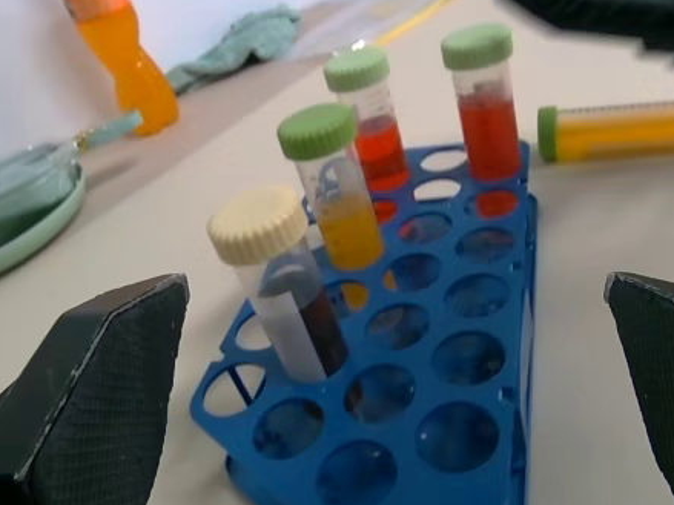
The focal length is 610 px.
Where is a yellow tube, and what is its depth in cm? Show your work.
Pixel: (637, 128)
Endpoints: (635, 104), (638, 155)
Span in the image = sqrt((638 - 635)**2 + (155 - 104)**2) = 51 px
Physical span ~ 3.3 cm
Distance from the camera = focal length * physical span / span in the image = 610 * 3.3 / 51 = 39.5 cm
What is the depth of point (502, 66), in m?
0.294
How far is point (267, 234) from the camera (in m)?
0.199
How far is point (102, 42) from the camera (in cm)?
64.2
